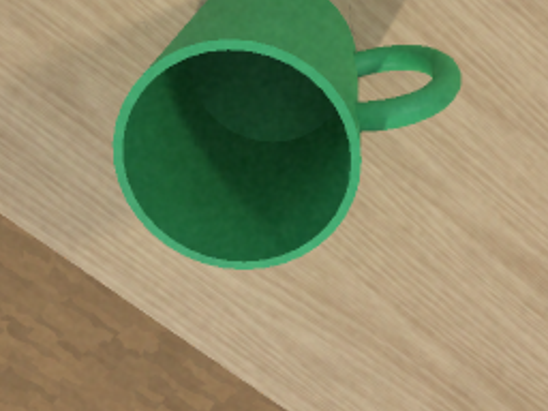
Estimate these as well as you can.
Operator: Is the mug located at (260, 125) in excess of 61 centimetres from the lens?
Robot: No.
